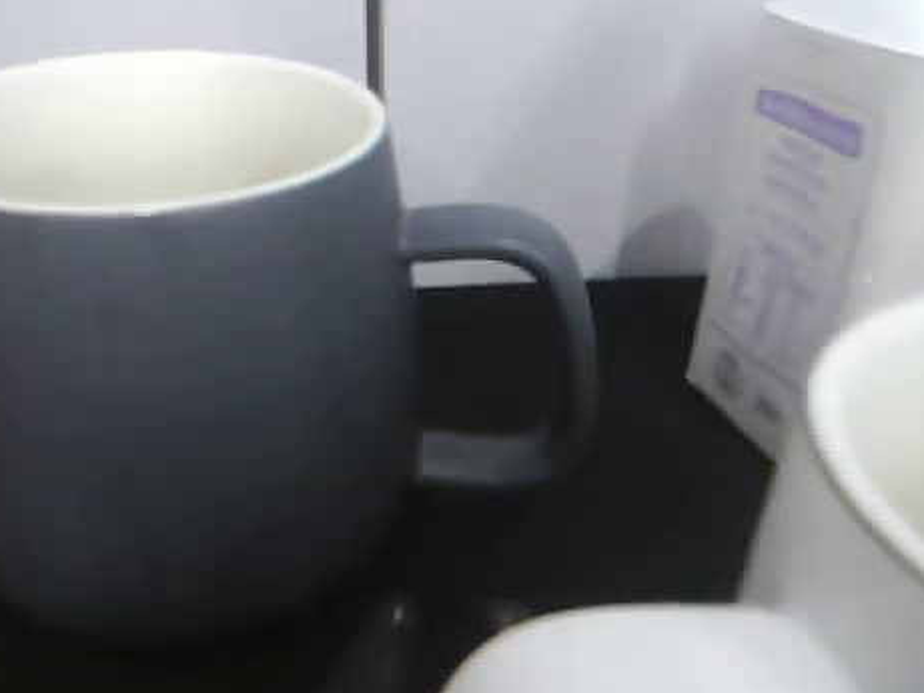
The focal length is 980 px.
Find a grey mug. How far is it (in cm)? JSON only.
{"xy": [141, 343], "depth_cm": 14.0}
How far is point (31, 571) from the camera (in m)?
0.163
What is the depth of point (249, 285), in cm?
14.1
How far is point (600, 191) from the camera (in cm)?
28.7
